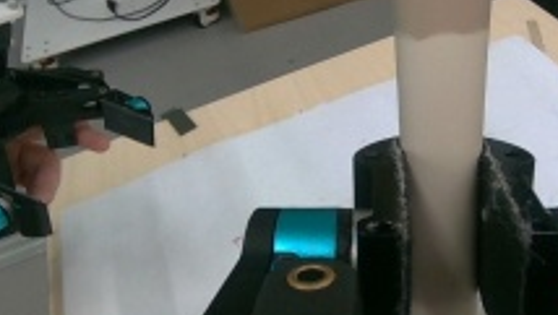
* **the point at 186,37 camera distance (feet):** 7.1
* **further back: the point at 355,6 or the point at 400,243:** point at 355,6
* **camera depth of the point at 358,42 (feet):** 6.2
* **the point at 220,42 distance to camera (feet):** 6.8
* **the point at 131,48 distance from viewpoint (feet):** 7.2
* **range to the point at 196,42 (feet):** 7.0
